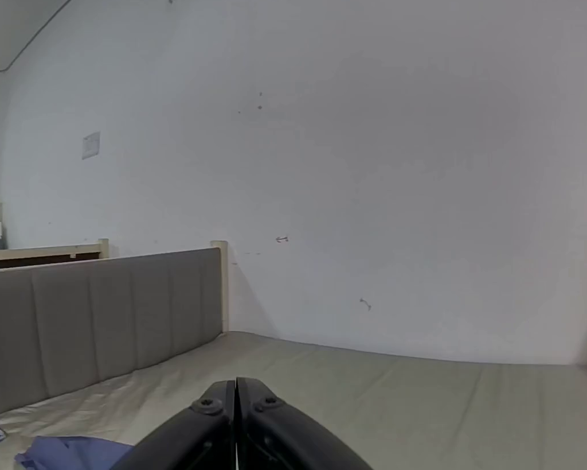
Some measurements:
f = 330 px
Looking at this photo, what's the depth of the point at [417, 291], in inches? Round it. 41in.
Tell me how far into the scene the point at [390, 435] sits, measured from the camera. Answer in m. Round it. 0.59m.
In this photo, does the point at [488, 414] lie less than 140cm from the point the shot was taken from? Yep.
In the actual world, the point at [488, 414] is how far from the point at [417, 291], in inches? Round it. 19in.
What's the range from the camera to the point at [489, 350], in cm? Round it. 93cm.
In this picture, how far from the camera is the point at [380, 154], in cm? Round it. 107cm.
